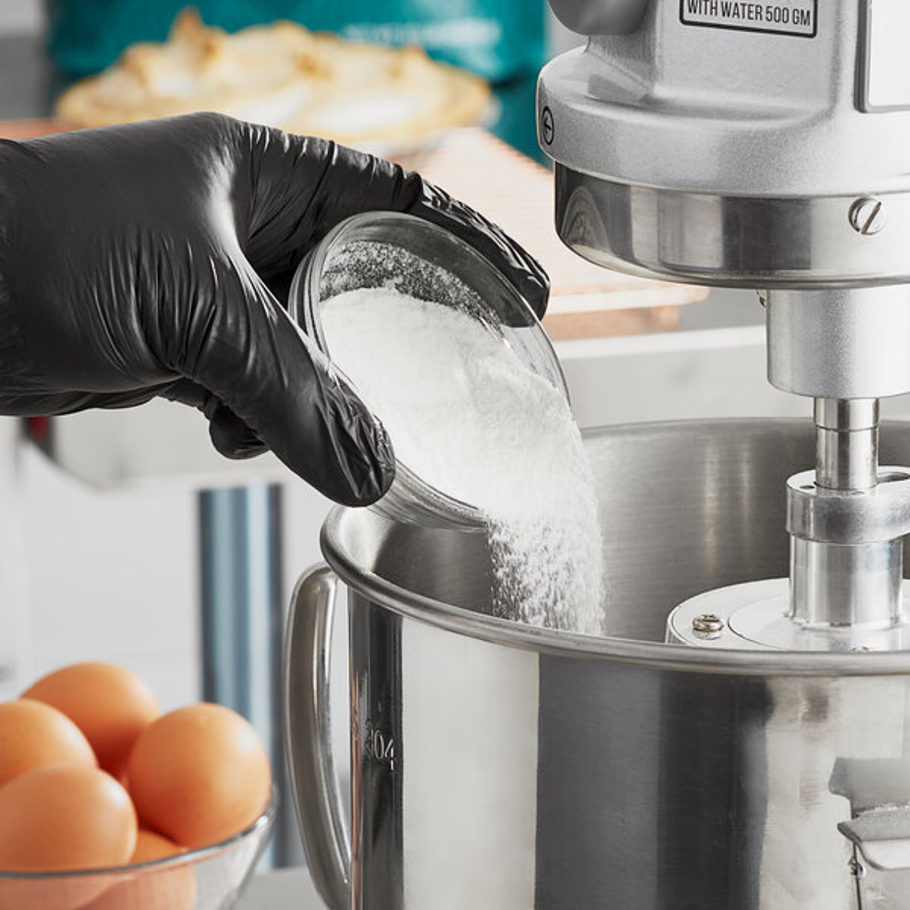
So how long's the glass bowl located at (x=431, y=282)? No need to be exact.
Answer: It's about 97 millimeters long.
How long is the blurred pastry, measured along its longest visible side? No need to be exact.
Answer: Around 227 millimeters, longest side.
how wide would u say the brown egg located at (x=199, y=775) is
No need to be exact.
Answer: Just about 46 millimeters.
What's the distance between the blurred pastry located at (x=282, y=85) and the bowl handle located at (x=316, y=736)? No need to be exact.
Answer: Somewhere around 778 millimeters.
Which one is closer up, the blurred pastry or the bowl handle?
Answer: the bowl handle
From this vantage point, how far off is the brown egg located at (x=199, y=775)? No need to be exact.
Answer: That's 988 millimeters.
